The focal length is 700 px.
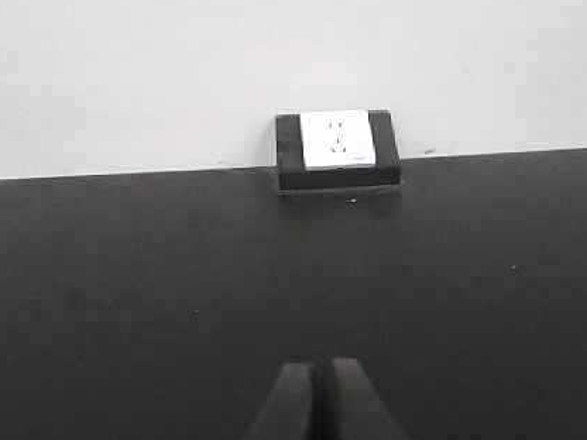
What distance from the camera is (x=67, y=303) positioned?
61.3cm

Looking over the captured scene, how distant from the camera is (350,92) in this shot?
87.1 cm

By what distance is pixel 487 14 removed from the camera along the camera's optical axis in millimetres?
838

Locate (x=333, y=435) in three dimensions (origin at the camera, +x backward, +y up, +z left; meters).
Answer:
(-0.095, -0.029, -0.006)

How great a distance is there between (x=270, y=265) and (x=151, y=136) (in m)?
0.306

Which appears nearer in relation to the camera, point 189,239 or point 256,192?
point 189,239

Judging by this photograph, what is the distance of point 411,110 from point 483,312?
0.384 metres

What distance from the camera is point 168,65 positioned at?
843mm

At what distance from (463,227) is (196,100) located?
14.29 inches

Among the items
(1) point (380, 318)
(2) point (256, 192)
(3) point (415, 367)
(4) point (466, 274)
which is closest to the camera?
(3) point (415, 367)

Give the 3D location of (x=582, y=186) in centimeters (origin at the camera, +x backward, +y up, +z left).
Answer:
(-80.1, 3.8, -33.4)

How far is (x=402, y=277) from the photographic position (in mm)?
629

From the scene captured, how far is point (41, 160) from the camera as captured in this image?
882 mm

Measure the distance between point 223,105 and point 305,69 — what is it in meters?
0.110

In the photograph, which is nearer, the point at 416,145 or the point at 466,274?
the point at 466,274

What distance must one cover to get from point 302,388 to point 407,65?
2.615 feet

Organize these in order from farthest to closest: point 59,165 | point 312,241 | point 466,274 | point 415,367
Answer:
point 59,165, point 312,241, point 466,274, point 415,367

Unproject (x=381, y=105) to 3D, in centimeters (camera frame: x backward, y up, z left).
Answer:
(-88.1, 14.6, -11.2)

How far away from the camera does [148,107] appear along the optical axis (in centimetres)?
86.3

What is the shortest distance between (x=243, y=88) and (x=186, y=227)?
0.697 feet

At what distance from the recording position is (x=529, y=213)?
0.741 meters

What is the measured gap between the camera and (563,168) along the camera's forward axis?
33.66 inches

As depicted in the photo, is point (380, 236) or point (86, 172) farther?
point (86, 172)
